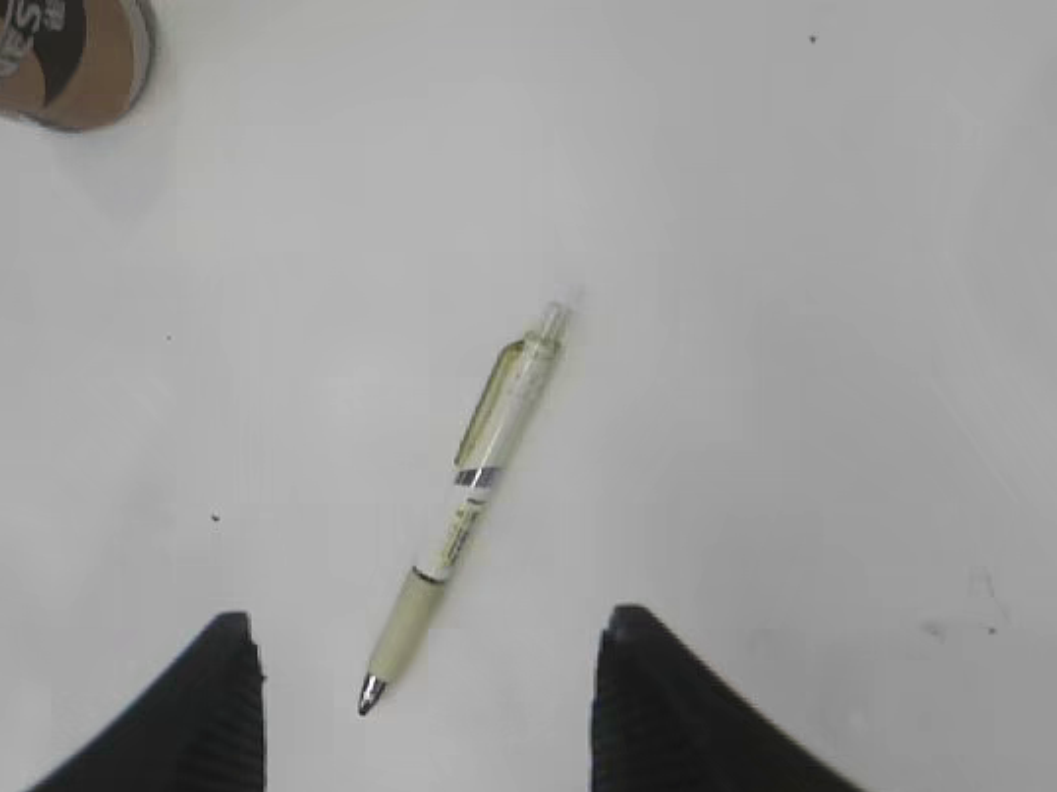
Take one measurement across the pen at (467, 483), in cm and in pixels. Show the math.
Actual span ~ 14.6 cm
Edges: (358, 707), (555, 303)
Span in pixels = sqrt((555 - 358)**2 + (707 - 303)**2) = 449 px
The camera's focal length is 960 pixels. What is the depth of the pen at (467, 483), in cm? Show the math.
Depth = focal length * actual span / span in pixels = 960 * 14.6 / 449 = 31.2 cm
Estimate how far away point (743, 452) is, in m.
0.277
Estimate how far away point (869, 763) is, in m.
0.274
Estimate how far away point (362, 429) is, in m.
0.317
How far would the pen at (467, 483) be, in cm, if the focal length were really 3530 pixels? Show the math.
Depth = focal length * actual span / span in pixels = 3530 * 14.6 / 449 = 114.8 cm
